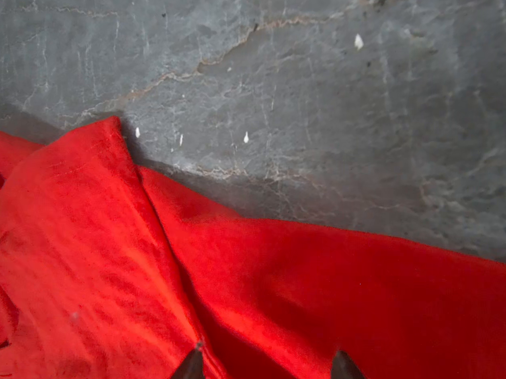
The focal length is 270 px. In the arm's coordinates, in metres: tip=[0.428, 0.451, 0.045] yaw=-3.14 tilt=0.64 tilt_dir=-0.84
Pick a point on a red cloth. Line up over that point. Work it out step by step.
Red cloth: pixel (502, 355)
Spot straight below the gripper: (283, 341)
Gap right in the picture: about 0.070 m
Gap up in the picture: about 0.008 m (measured parallel to the ground, though from here the point appears below the landing spot)
Picture right, in the arm's axes = (cos(yaw), sin(yaw)) = (cos(-3.14), sin(-3.14)) = (-1.000, -0.002)
Picture up, in the arm's axes = (-sin(yaw), cos(yaw)) = (0.002, -1.000)
Move = gap right * picture right + gap up * picture up = 0.070 * (-1.000, -0.002) + 0.008 * (0.002, -1.000) = (-0.070, -0.008) m
Target = tip + move = (0.428, 0.451) + (-0.070, -0.008) = (0.358, 0.443) m
Distance to move = sqrt((-0.070)^2 + (-0.008)^2) = 0.070 m
Lined up to begin with (within 0.02 m)? 0.070 >= 0.02, so no
